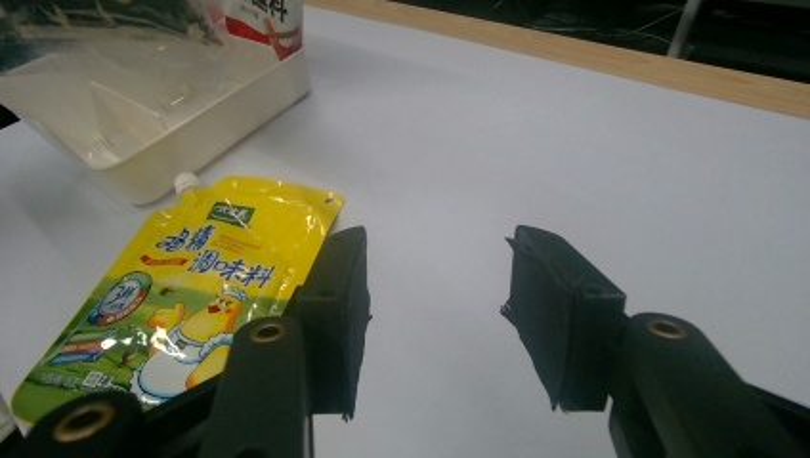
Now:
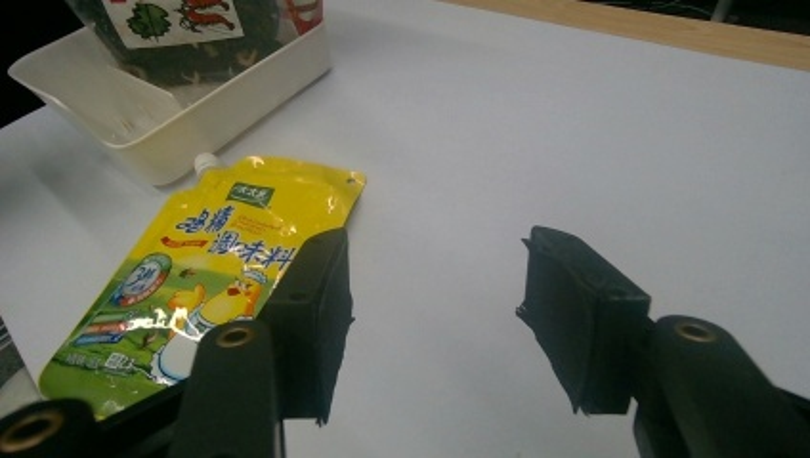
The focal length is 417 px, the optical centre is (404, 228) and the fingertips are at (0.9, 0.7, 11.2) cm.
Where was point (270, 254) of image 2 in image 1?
[251, 272]
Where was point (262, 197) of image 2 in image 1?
[243, 216]
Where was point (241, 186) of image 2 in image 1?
[222, 205]
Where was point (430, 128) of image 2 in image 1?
[405, 151]
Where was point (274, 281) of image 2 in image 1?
[255, 297]
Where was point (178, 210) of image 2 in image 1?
[158, 229]
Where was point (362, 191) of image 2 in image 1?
[339, 211]
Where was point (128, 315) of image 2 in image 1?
[107, 334]
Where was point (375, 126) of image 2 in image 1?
[352, 149]
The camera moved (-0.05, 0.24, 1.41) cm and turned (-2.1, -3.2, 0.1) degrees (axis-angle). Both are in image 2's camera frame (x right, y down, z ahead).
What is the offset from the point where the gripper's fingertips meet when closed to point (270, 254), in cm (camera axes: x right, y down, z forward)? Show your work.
Same point in image 1: (251, 272)
Lens distortion: small
Corrected for the turn = (251, 272) rotated by (2.1, 3.2, -0.1) degrees = (277, 256)
Disparity in x = 277 - 270 = 7 px, too small to triangulate
Depth ~ 26.9 cm
Right of the camera = (x - centre x) * depth / focal length = (270 - 404) * 26.9 / 417 = -8.6 cm
Down from the camera = (y - centre y) * depth / focal length = (254 - 228) * 26.9 / 417 = 1.7 cm
Offset = (right, down, depth) - fingertips = (-8.6, 1.7, 26.9) - (0.9, 0.7, 11.2) = (-9.5, 1.0, 15.7) cm
Between the fingers? no
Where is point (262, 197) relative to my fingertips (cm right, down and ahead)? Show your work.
Same point in image 1: (243, 216)
Lens distortion: small
Corrected for the turn = (243, 216) rotated by (2.1, 3.2, -0.1) degrees = (269, 201)
Disparity in x = 269 - 262 = 7 px, too small to triangulate
Depth ~ 29.9 cm
Right of the camera = (x - centre x) * depth / focal length = (262 - 404) * 29.9 / 417 = -10.2 cm
Down from the camera = (y - centre y) * depth / focal length = (197 - 228) * 29.9 / 417 = -2.2 cm
Offset = (right, down, depth) - fingertips = (-10.2, -2.2, 29.9) - (0.9, 0.7, 11.2) = (-11.1, -2.9, 18.7) cm
Between the fingers? no
